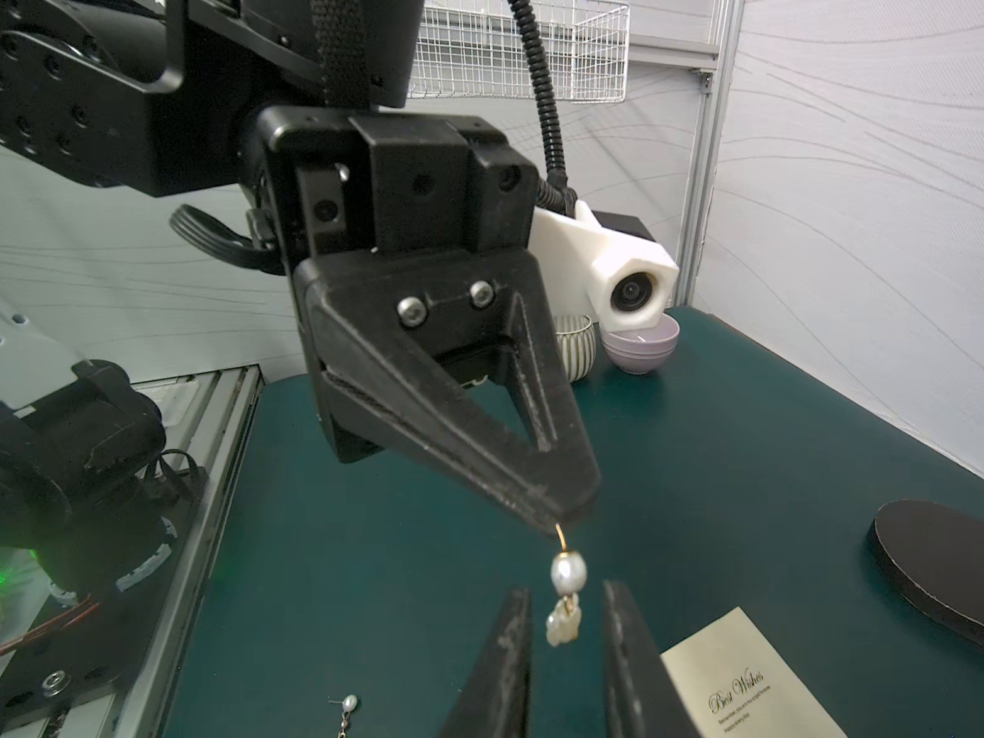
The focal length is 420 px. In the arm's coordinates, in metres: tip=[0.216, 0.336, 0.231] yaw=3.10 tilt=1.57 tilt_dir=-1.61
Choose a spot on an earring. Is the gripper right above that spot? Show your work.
Earring: at (574, 567)
Going straight down, the gripper lands at: (557, 611)
Error right in the image ≈ 0.004 m
Error up in the image ≈ 0.003 m
Image right, in the arm's axes = (cos(yaw), sin(yaw)) = (cos(3.10), sin(3.10)) = (-0.999, 0.042)
Image up, in the arm's axes = (-sin(yaw), cos(yaw)) = (-0.042, -0.999)
Move = error right × image right + error up × image up = 0.004 × (-0.999, 0.042) + 0.003 × (-0.042, -0.999) = (-0.004, -0.003) m
Goal = tip + move = (0.216, 0.336) + (-0.004, -0.003) = (0.212, 0.333) m
Length of the move = √((-0.004)² + (-0.003)²) = 0.005 m
Lined up (within 0.02 m)? 0.005 < 0.02, so yes
